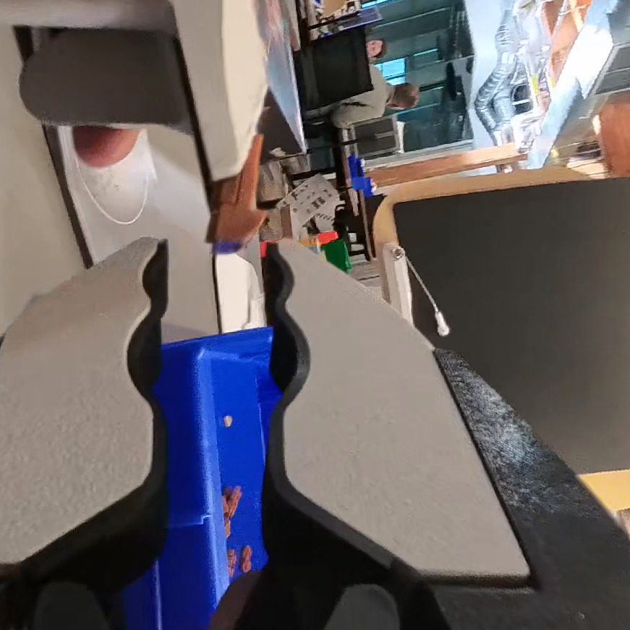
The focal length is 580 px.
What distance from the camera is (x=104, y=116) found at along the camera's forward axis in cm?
14.6

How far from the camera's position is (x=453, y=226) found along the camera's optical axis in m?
0.63

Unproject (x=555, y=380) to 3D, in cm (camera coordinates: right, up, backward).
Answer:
(22.7, -6.1, -62.4)

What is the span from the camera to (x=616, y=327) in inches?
25.43

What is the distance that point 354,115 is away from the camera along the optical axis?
13.281 ft

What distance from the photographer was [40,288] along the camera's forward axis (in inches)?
9.75

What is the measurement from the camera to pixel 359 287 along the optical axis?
114 mm

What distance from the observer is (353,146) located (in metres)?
4.20

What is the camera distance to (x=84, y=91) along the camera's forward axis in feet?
0.48

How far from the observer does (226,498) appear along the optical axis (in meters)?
0.37
